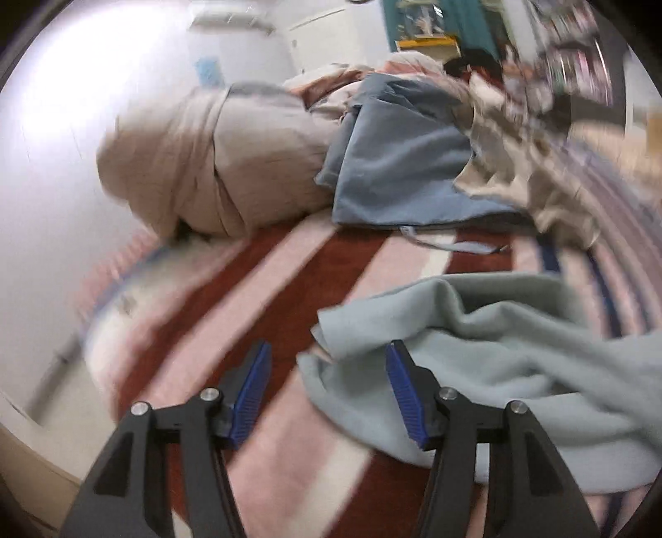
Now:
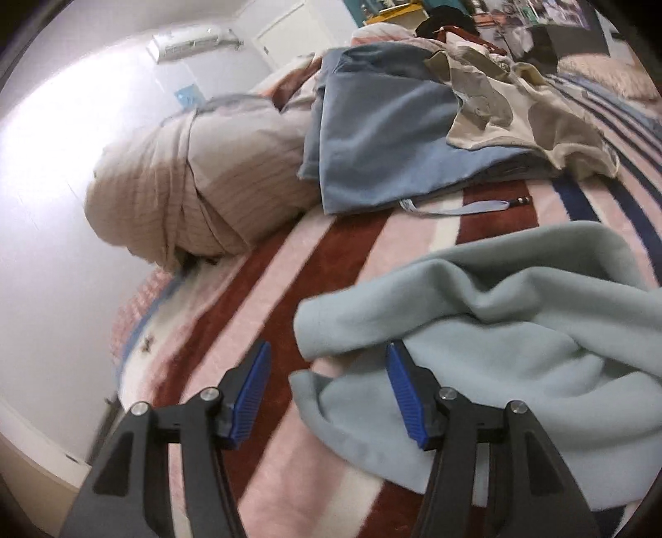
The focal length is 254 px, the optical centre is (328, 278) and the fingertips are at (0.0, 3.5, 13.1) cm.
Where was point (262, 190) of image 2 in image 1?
[277, 184]
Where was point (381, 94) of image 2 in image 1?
[409, 129]
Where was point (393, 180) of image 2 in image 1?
[399, 207]
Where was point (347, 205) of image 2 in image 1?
[355, 219]
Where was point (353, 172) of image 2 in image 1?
[367, 191]
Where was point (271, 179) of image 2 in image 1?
[288, 177]
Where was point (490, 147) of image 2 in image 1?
[488, 199]
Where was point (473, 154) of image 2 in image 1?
[473, 201]
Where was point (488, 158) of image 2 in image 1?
[484, 208]
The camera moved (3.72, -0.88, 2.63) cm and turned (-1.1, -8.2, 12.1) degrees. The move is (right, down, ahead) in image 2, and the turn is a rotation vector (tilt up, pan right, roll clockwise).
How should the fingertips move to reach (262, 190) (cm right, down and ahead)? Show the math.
Same point in image 1: (277, 184)
Lens distortion: small
Corrected for the turn = (277, 184) rotated by (1.1, 8.2, -12.1) degrees = (295, 190)
Parallax in x = 295 - 262 = 33 px
Pixels from centre = 295 - 328 = -33 px
Depth = (focal length × move right - pixels from centre × move ahead) / parallax = (254 × 3.72 - (-33) × 2.63) / 33 = (944.88 - (-86.79)) / 33 = 1031.67 / 33 = 31.3 cm
Right of the camera ≈ -8.7 cm
Down from the camera ≈ -11.6 cm
Offset = (right, down, depth) - fingertips = (-8.7, -11.6, 31.3) - (0.0, 3.5, 13.1) = (-8.7, -15.1, 18.2) cm
Is that point where the fingertips would close? no
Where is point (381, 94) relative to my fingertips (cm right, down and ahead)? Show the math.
Same point in image 1: (409, 129)
Lens distortion: too large to triangulate
Depth ≈ 22.7 cm
Right of the camera ≈ 6.0 cm
Down from the camera ≈ -20.7 cm
Offset = (right, down, depth) - fingertips = (6.0, -20.7, 22.7) - (0.0, 3.5, 13.1) = (6.0, -24.2, 9.6) cm
Is that point where the fingertips would close? no
